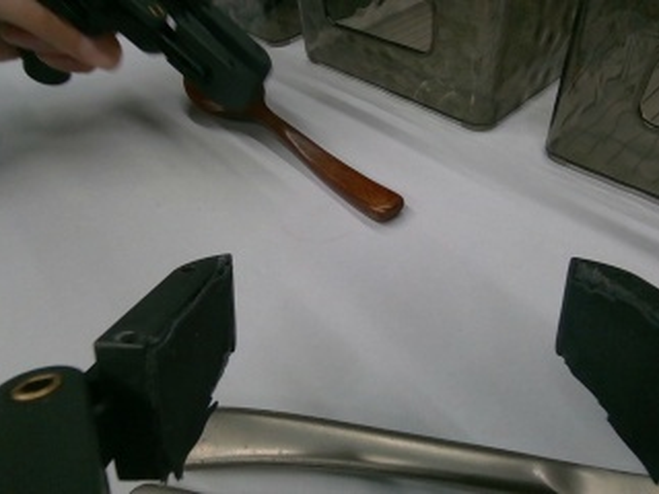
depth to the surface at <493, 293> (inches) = 6
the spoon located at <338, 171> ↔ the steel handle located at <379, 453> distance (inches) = 5
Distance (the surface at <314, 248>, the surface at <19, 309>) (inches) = 5
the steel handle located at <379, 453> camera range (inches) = 5
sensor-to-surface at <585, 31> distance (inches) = 6
